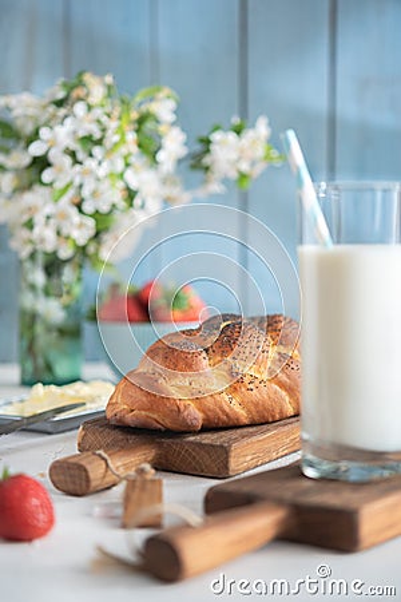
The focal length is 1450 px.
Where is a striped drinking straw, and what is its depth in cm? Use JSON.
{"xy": [306, 187], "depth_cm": 90.0}
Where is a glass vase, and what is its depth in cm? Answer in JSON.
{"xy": [51, 320], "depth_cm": 147.0}
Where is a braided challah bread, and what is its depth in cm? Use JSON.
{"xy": [214, 376], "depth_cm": 103.6}
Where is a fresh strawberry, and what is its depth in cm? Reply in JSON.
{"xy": [178, 307], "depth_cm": 117.5}
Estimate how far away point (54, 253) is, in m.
1.476
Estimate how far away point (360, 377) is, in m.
0.896
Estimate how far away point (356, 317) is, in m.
0.891
